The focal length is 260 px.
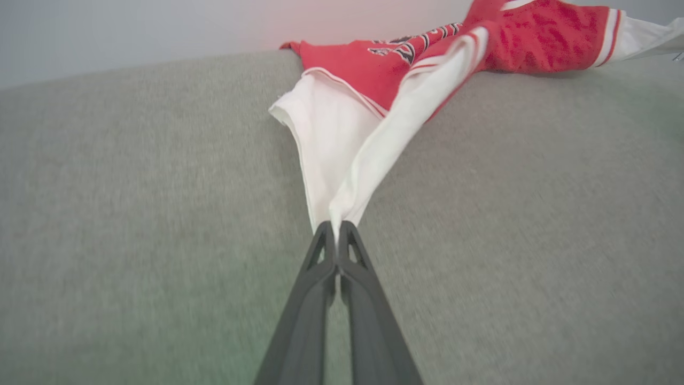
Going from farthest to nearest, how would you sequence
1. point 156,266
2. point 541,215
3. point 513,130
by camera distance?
point 513,130 → point 541,215 → point 156,266

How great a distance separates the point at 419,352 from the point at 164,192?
7.22 inches

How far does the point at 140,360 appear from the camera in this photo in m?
0.12

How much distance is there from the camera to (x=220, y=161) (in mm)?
190

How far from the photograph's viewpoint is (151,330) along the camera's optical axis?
129 millimetres

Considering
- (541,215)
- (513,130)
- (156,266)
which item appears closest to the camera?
(156,266)

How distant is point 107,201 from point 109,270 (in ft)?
0.17

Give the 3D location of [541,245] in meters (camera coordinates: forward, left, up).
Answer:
(0.172, -0.135, -0.041)

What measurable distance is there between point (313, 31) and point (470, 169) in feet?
0.95

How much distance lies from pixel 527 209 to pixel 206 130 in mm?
252

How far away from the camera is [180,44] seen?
0.32m

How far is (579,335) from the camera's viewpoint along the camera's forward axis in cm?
14.5

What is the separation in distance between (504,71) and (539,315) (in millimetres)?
264

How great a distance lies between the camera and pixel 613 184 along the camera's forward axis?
20.8 centimetres

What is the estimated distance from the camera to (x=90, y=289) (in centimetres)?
13.8

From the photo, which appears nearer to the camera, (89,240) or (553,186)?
(89,240)

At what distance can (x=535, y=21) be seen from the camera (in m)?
0.27

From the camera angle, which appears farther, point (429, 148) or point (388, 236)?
point (429, 148)

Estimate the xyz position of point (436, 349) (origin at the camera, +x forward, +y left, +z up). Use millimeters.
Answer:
(135, -51, -87)

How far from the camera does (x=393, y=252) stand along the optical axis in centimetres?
16.1

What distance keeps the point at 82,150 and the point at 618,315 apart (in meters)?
0.39

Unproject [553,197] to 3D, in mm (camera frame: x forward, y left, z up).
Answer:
(194, -163, -10)

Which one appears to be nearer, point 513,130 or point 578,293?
point 578,293
